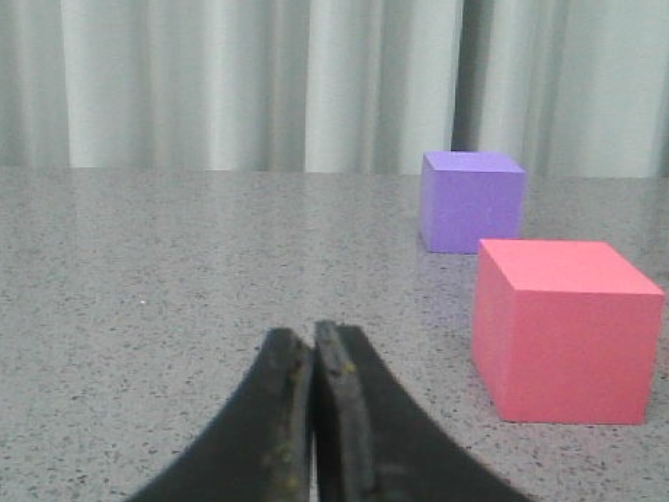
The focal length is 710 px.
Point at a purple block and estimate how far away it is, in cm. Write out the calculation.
Location: (470, 189)
Endpoints: (421, 202), (521, 202)
Span in the image = 521 − 421 = 100 px
Actual span ≈ 6.8 cm
Depth = focal length × actual span ÷ span in the image = 710 × 6.8 ÷ 100 = 48.3 cm
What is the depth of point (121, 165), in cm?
71.1
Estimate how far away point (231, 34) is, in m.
0.664
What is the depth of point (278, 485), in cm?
6.8
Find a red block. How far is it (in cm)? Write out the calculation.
Location: (566, 313)
Endpoints: (473, 329), (657, 334)
Span in the image = √((657 − 473)² + (334 − 329)²) = 184 px
Actual span ≈ 8.0 cm
Depth = focal length × actual span ÷ span in the image = 710 × 8.0 ÷ 184 = 30.9 cm
